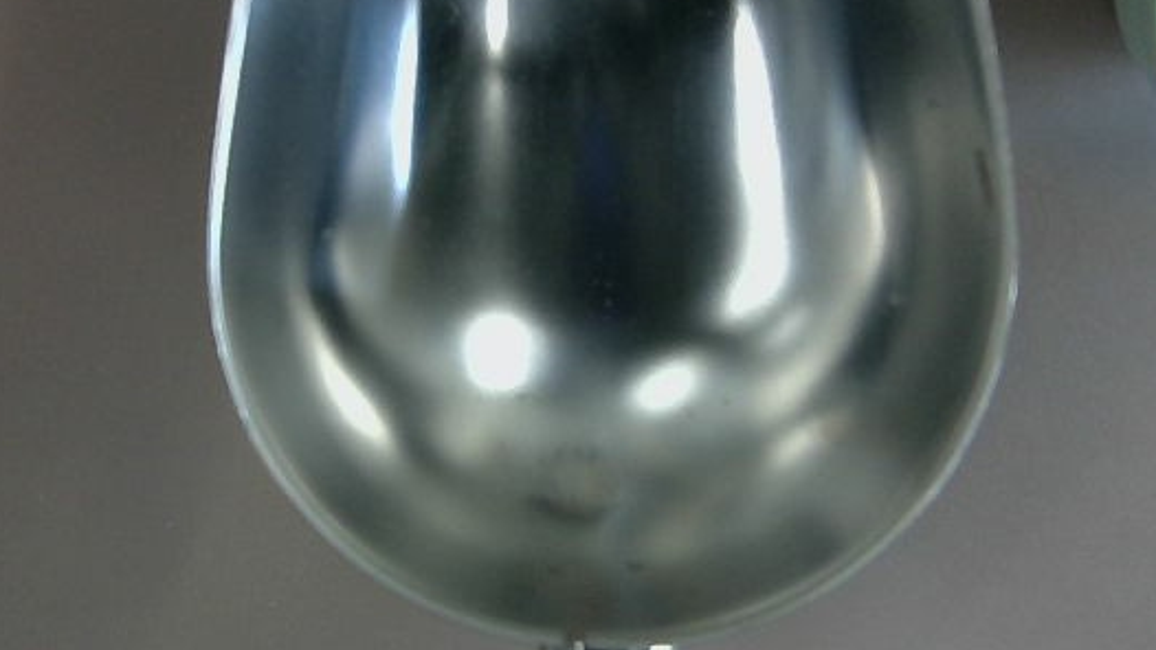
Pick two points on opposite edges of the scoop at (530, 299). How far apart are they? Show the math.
Real span ≈ 11.4 cm
Endpoints: (212, 299), (1009, 299)
Apparent span = 1009 - 212 = 797 px
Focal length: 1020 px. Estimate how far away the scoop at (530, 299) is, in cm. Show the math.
Distance = focal length · real span / apparent span = 1020 · 11.4 / 797 = 14.6 cm
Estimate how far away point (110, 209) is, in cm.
33.8
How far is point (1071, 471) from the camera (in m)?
0.437
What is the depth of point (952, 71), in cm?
14.8
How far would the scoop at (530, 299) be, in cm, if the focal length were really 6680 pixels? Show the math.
Distance = focal length · real span / apparent span = 6680 · 11.4 / 797 = 95.5 cm
